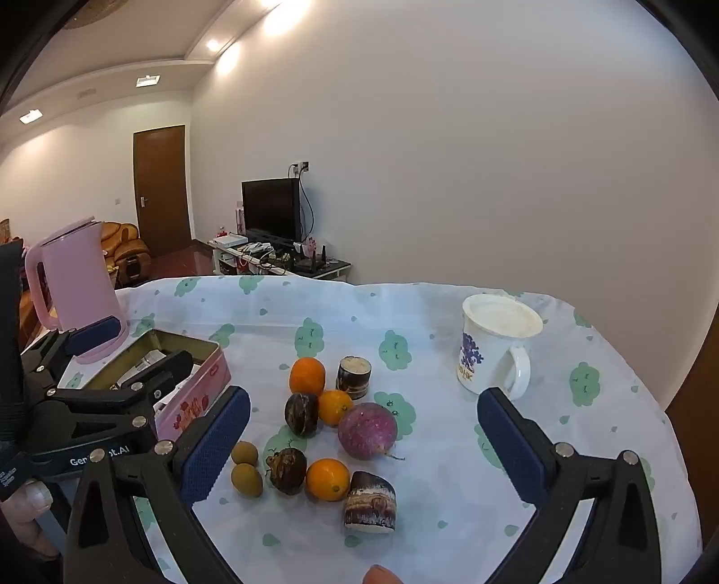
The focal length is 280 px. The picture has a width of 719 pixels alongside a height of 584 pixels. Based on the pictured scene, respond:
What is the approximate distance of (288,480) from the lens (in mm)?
179

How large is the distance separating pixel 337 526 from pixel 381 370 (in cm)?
20.4

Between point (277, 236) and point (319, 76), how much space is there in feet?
3.977

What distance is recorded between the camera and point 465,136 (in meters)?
1.005

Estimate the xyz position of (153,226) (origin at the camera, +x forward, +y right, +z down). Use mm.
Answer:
(3128, -3182, -1262)

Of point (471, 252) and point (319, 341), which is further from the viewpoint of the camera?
point (471, 252)

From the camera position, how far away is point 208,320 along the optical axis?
1.318 feet

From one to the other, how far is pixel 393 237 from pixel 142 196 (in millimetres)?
3917

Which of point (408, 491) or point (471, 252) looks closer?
point (408, 491)

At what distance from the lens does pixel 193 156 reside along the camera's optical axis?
300.4 cm

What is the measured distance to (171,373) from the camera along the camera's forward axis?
0.122 m

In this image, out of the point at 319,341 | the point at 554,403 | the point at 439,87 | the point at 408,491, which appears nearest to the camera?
the point at 408,491

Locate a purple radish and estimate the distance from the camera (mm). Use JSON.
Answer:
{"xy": [366, 430], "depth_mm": 211}

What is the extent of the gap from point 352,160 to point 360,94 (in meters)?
0.426

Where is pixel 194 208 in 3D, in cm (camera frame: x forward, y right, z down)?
(341.2, -257.1, -154.1)

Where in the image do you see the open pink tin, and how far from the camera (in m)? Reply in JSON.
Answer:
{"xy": [197, 382], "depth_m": 0.248}

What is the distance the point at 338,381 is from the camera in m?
0.290

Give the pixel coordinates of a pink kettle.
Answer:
[76,292]

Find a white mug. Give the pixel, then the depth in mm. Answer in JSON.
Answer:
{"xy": [494, 346], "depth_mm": 260}

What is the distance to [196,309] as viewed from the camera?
1.334 ft

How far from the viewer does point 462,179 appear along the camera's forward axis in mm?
1098
